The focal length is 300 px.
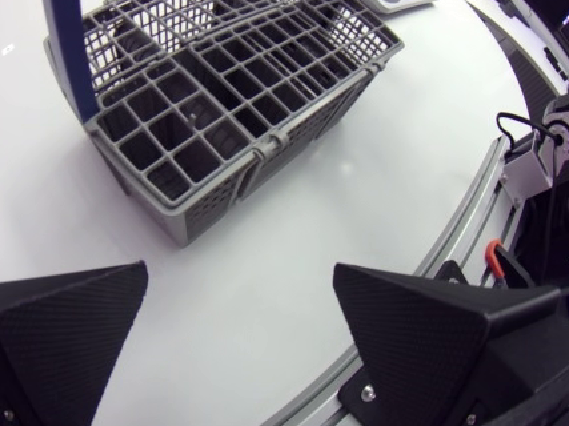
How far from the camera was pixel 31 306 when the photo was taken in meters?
0.04

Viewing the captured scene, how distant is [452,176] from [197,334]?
0.33m

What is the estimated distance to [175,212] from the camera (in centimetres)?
11.8

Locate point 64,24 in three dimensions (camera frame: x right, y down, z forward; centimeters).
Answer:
(-7.0, -6.2, 6.5)

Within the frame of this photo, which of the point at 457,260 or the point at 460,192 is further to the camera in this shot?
the point at 460,192

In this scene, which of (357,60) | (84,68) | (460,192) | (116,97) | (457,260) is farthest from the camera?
(460,192)

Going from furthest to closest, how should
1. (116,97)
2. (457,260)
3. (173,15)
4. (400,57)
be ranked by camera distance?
(400,57) > (457,260) > (173,15) > (116,97)

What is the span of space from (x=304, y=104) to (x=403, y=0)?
43.2 cm

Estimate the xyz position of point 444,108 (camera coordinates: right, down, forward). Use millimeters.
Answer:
(235, -143, 373)

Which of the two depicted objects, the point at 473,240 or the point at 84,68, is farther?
the point at 473,240

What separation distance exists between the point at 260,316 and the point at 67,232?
174 mm

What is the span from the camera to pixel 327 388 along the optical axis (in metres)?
0.21

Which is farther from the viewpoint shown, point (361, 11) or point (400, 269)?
point (400, 269)

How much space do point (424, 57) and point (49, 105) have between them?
0.51 metres

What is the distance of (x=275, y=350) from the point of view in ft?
0.75

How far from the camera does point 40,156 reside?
8.17 inches

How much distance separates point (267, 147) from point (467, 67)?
526 millimetres

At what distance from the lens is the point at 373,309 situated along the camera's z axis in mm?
85

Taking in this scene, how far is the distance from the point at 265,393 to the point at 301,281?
100 millimetres

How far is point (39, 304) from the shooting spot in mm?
43

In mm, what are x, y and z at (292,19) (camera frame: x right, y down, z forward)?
(10, -130, 174)

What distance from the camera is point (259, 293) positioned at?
23.7 cm

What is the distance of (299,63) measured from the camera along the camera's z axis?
0.17 metres
